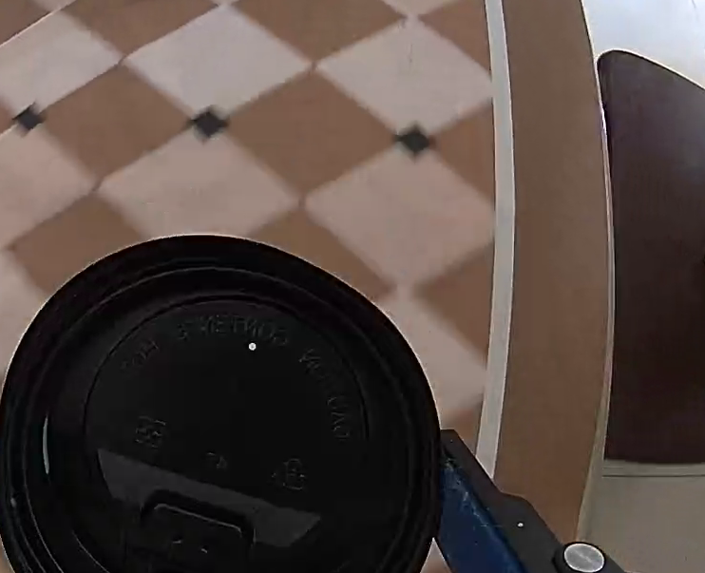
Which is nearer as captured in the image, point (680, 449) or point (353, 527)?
point (353, 527)

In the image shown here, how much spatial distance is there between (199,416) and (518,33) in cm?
21.7

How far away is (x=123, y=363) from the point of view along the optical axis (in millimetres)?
104

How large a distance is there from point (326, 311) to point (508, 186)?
0.138m

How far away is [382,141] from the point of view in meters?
0.223

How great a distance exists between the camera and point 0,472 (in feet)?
0.304

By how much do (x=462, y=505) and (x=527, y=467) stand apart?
0.120 m

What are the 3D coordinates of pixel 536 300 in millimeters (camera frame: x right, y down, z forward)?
(71, 5, 218)

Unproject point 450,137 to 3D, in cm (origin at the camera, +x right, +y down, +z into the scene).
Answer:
(4.1, -5.8, 22.6)

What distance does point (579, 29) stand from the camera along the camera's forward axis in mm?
241

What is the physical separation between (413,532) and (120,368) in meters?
0.065

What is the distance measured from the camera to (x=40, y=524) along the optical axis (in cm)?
9.3

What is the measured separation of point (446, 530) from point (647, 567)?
1093 millimetres

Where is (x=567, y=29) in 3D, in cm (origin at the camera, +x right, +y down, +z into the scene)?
(10.5, -11.4, 24.0)

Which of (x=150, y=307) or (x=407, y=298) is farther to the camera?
(x=407, y=298)

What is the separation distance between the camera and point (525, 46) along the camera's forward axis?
9.31 inches

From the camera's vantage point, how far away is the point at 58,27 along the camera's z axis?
0.730 ft

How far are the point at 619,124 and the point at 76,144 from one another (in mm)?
591

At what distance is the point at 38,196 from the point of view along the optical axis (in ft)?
0.688

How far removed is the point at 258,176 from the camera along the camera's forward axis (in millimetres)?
217

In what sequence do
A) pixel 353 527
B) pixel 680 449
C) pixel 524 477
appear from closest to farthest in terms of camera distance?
pixel 353 527
pixel 524 477
pixel 680 449

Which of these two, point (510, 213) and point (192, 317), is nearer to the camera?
point (192, 317)

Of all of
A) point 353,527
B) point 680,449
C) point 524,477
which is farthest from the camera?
point 680,449
